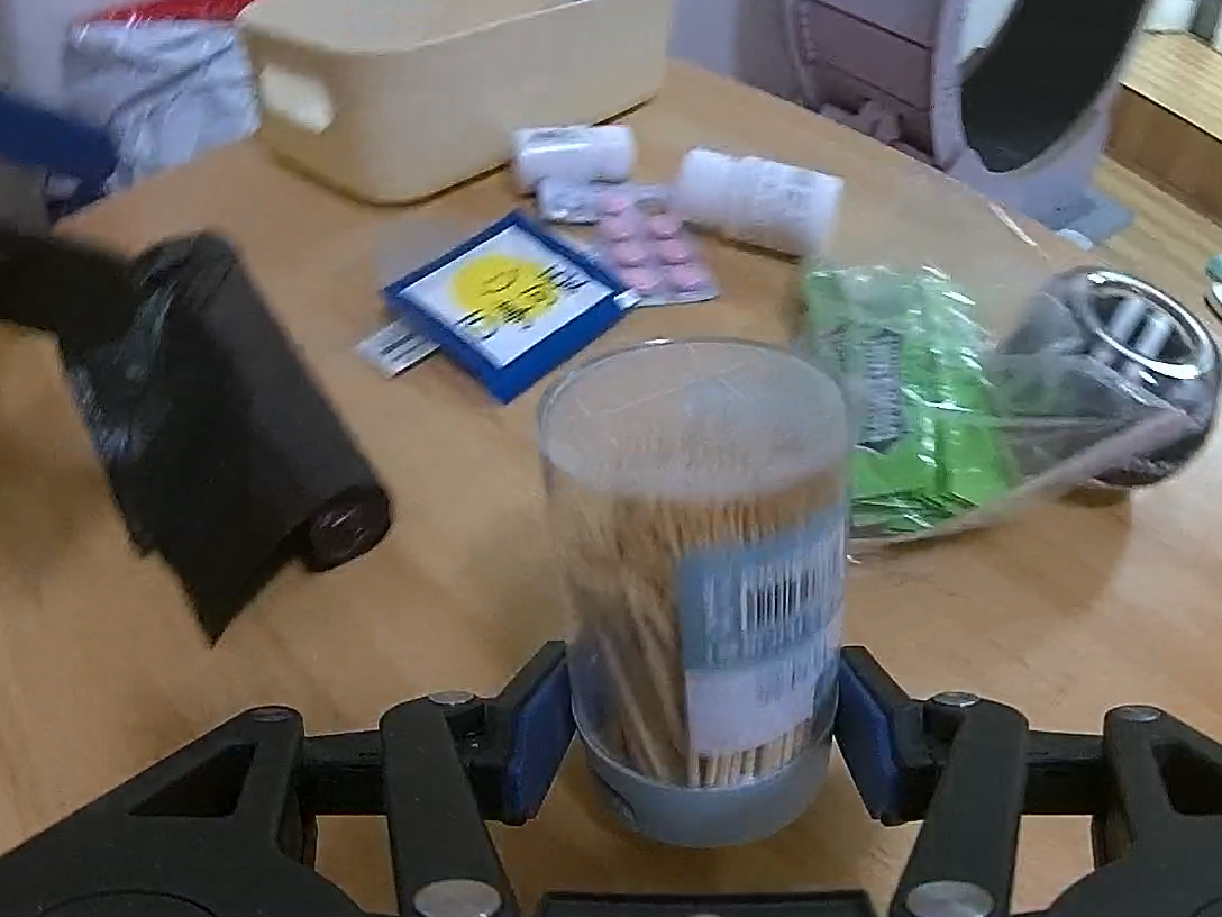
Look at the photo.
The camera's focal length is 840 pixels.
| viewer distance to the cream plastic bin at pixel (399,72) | 26.9cm. |
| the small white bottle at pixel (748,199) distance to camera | 30.1cm. |
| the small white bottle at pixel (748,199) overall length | 6.1cm. |
